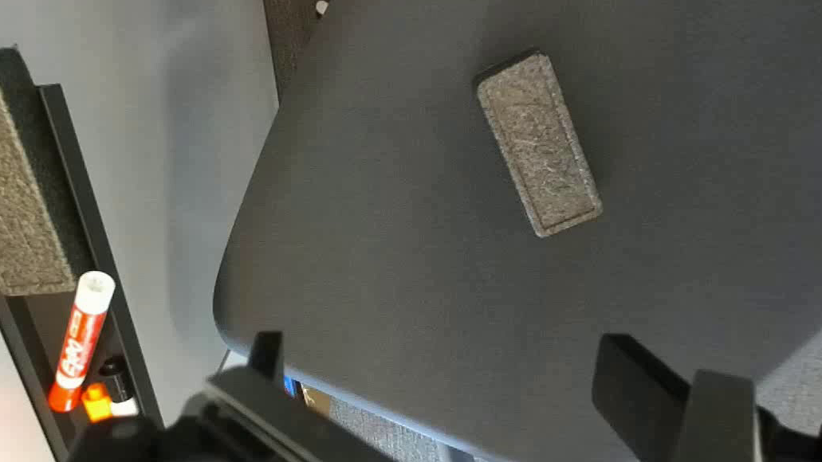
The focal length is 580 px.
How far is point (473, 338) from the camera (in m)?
0.513
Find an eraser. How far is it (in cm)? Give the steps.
Position in the image: (540, 143)
Edges: (507, 63), (570, 227)
Size in pixels = sqrt((570 - 507)**2 + (227 - 63)**2) = 176 px
True size ~ 13.7 cm
Depth = focal length * true size / size in pixels = 580 * 13.7 / 176 = 45.1 cm
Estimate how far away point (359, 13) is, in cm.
42.4
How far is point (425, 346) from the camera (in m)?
0.524
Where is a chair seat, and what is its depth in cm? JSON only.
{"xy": [393, 218], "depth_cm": 48.3}
